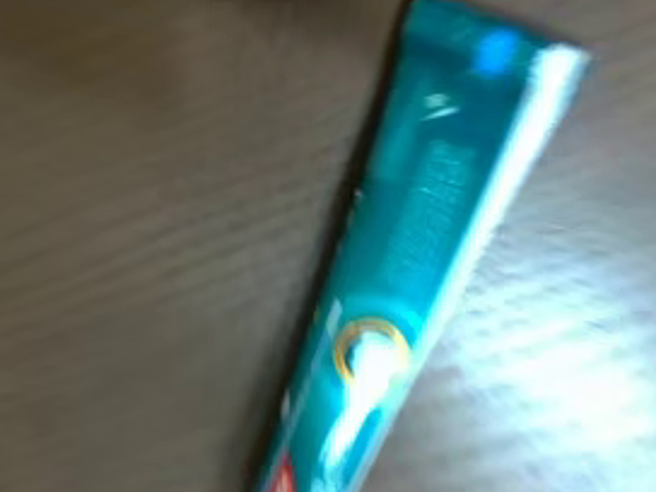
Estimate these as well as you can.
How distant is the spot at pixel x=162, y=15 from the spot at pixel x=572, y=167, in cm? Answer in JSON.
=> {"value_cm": 8.3}
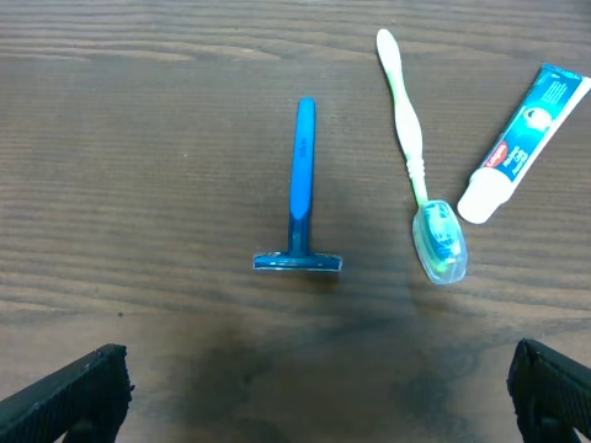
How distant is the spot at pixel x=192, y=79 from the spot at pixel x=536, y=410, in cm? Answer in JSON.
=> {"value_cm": 26.2}
